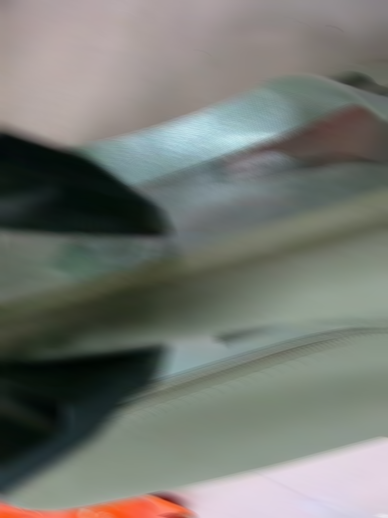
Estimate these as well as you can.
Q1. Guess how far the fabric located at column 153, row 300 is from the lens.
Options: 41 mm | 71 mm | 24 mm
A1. 71 mm

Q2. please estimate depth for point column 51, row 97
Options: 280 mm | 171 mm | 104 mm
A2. 171 mm

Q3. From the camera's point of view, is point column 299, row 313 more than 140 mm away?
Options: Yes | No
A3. No

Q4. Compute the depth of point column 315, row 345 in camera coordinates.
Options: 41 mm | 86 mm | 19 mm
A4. 86 mm

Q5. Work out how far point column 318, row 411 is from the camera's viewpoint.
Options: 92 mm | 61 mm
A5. 92 mm

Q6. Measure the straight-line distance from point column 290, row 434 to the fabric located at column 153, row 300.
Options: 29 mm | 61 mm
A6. 61 mm

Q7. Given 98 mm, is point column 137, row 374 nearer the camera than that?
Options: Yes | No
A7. Yes

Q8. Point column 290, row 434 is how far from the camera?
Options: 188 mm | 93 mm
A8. 93 mm

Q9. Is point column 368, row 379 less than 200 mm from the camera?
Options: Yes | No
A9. Yes

